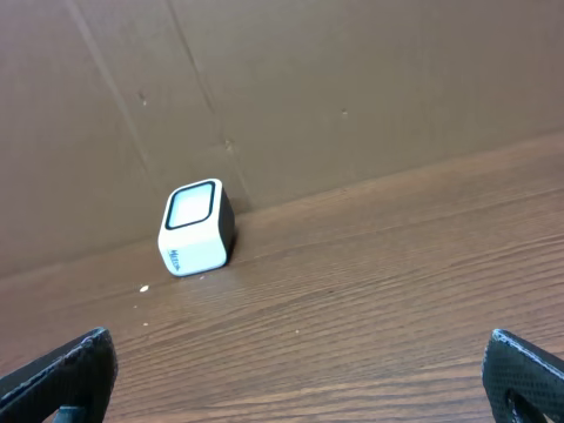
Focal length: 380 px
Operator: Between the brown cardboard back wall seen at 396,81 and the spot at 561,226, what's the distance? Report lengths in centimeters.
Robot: About 29.6 cm.
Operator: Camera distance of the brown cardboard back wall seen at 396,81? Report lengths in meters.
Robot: About 0.550 m.
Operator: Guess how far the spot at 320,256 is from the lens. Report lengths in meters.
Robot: About 0.467 m.
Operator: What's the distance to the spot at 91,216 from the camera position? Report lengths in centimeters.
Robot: About 71.2 cm.
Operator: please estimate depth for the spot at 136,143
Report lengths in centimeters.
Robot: About 63.9 cm.
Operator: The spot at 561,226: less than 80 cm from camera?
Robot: Yes.
